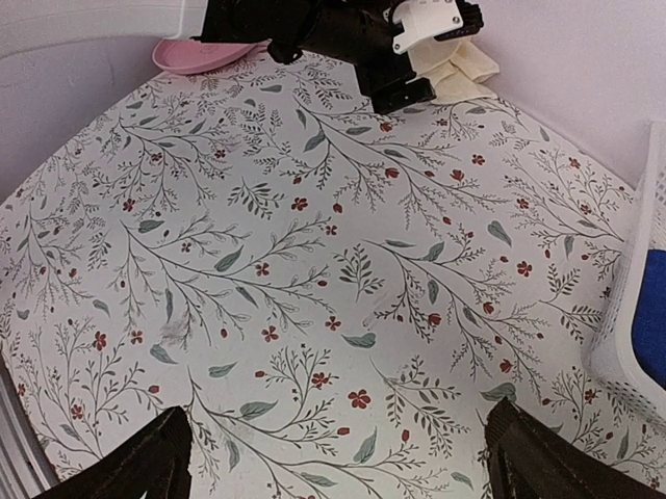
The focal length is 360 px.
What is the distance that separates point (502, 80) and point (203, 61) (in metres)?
0.47

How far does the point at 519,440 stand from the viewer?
0.240 feet

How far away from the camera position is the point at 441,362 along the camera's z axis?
0.28 m

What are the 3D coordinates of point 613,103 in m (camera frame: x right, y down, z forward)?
(0.359, -0.185, 0.332)

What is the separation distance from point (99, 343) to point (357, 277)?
0.26 m

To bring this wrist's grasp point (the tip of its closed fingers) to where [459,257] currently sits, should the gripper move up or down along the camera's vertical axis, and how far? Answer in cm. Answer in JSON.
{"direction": "up", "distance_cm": 4.3}

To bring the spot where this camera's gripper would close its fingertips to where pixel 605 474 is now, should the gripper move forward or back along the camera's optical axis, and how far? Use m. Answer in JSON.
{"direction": "back", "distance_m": 0.046}

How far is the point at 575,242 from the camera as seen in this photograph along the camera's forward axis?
0.33 meters

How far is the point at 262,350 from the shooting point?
0.29 m

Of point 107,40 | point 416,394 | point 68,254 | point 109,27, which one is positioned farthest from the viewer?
point 107,40

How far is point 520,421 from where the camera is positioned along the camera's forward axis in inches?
2.96

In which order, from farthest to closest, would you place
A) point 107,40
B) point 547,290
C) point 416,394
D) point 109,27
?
point 107,40, point 547,290, point 416,394, point 109,27

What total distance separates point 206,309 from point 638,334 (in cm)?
38.6

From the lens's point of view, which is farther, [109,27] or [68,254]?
[68,254]

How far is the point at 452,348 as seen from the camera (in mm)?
283

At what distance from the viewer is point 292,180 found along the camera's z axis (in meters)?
0.37

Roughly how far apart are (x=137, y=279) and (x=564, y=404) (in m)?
0.43

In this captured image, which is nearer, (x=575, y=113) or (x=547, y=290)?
(x=547, y=290)

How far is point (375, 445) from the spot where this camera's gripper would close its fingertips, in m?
0.19

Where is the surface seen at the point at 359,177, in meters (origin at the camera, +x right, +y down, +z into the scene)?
(0.027, -0.075, 0.373)

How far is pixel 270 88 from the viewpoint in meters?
0.46

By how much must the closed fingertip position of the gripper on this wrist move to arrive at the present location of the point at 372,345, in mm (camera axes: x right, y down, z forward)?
(30, 30, 194)

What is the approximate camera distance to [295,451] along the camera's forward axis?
9.70 inches

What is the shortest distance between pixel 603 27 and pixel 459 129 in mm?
235

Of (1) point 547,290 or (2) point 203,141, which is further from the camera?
(2) point 203,141

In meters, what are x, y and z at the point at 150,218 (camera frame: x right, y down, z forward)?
(-0.205, -0.032, 0.358)

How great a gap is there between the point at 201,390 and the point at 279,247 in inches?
5.91
